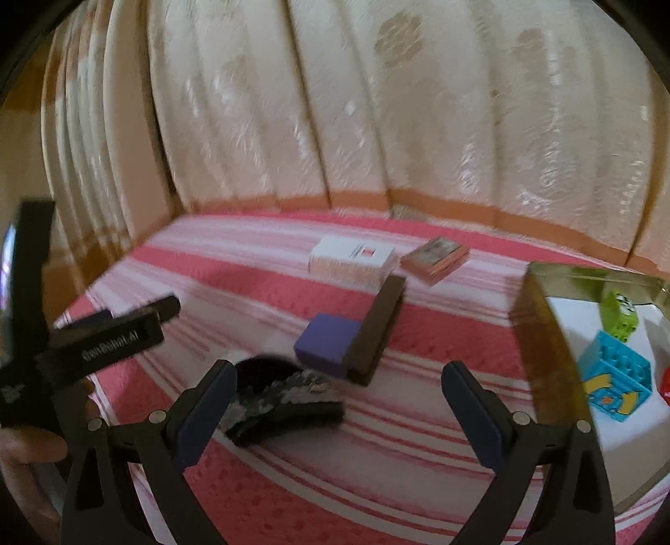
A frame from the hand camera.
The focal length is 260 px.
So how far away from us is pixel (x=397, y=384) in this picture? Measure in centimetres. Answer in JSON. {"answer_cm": 15.8}
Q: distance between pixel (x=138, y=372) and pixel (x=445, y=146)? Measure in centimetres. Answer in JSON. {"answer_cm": 41.5}
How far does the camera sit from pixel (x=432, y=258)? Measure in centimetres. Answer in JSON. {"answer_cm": 23.9}
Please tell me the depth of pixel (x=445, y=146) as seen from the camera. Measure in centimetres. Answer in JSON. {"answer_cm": 26.3}
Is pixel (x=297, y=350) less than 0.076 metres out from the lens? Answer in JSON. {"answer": false}
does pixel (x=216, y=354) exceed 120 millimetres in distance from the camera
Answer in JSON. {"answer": true}
